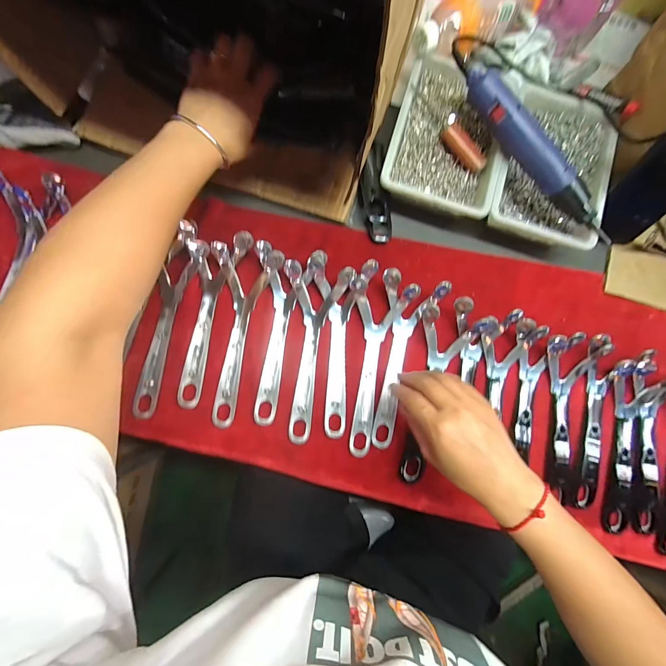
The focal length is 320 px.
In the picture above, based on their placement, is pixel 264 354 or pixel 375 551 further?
pixel 375 551

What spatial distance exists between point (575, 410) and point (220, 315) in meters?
0.49

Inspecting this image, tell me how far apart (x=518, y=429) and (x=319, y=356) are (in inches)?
10.94

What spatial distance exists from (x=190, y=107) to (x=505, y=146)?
36.7cm

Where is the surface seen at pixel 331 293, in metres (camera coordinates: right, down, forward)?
(-0.003, -0.051, 0.415)

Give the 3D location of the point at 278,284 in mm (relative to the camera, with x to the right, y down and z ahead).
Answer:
(-71, -62, 414)

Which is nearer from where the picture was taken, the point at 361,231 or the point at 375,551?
the point at 361,231

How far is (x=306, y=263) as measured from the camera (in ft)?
1.31

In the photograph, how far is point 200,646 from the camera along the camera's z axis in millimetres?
176

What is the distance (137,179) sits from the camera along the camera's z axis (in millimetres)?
246

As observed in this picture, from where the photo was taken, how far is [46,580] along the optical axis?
139mm

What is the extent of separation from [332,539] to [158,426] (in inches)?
12.25

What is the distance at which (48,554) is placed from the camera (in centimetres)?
14.3

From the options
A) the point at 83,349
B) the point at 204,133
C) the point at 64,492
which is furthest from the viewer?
the point at 204,133

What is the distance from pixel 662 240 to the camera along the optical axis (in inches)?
17.90

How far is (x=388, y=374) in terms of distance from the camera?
1.376ft

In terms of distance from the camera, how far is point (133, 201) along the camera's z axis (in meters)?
0.24

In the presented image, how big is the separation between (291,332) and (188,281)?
0.15 metres

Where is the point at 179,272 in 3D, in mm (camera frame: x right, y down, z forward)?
(-195, -77, 407)

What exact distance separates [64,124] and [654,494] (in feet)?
2.94

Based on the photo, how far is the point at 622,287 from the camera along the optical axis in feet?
1.50

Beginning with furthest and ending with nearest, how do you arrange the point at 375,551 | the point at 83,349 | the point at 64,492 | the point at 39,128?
the point at 375,551
the point at 39,128
the point at 83,349
the point at 64,492

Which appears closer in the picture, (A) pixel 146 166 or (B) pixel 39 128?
(A) pixel 146 166
